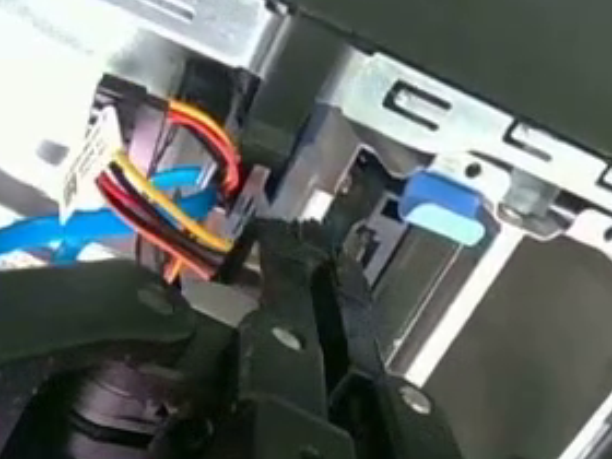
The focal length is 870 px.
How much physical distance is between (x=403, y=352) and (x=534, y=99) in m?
0.067

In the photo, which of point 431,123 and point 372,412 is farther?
point 431,123

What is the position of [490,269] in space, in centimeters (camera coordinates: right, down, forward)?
(3.9, 0.9, 19.0)

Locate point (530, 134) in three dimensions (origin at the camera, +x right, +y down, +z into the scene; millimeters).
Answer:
(40, -17, 161)

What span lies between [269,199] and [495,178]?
0.194 feet

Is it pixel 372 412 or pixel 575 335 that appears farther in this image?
pixel 575 335

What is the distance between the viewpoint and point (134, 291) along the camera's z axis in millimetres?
110

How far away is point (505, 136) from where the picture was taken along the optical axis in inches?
6.32

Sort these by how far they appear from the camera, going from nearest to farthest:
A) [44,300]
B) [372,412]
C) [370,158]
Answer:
[44,300] → [372,412] → [370,158]

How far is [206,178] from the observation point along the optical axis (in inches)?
9.32

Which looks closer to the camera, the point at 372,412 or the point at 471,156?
the point at 372,412

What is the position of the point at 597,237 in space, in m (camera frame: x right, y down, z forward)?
(0.060, 0.002, 0.187)

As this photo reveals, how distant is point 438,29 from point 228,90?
0.141 m

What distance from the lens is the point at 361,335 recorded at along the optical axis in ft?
0.462

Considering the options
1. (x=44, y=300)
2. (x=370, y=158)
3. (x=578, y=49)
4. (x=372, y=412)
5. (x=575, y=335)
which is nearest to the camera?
(x=44, y=300)

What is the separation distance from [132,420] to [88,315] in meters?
0.017

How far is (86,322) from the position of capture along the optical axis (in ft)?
0.324

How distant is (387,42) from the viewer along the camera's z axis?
14.5cm

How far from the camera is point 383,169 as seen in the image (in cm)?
18.1

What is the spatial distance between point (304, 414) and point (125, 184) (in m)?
0.081

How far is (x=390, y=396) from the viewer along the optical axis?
0.127 metres

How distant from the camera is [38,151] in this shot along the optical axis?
315 millimetres

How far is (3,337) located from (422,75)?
90mm
